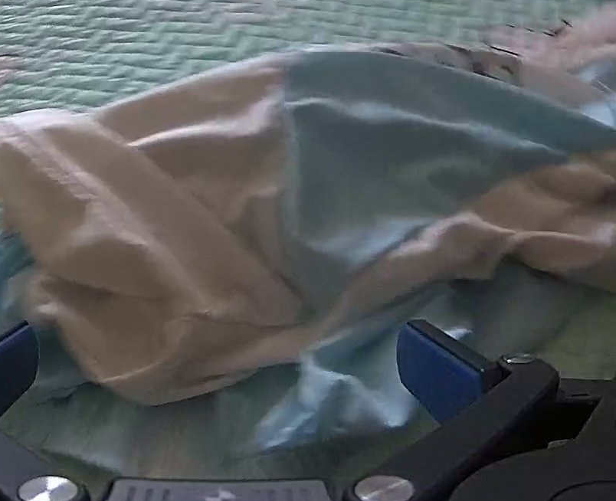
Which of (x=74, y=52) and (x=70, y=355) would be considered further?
(x=74, y=52)

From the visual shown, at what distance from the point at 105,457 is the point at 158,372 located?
4.2 cm

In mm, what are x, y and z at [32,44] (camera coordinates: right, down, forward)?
(-218, -164, 399)

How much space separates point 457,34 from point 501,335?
0.759 feet

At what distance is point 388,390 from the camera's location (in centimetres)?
20.5

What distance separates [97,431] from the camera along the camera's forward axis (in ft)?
0.712

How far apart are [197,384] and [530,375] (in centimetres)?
15.3

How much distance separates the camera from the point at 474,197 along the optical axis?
22.0 centimetres

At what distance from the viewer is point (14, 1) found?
0.447m

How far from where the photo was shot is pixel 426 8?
38.8 centimetres

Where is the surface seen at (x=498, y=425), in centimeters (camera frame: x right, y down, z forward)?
(2.9, 2.7, 8.1)

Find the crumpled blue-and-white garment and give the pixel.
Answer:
[289, 212]

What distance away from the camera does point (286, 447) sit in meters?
0.202

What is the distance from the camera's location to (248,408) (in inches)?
8.88

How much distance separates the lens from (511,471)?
0.067 meters

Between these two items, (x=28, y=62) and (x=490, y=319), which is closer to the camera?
(x=490, y=319)

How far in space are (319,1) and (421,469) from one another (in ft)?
1.295

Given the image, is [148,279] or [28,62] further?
[28,62]
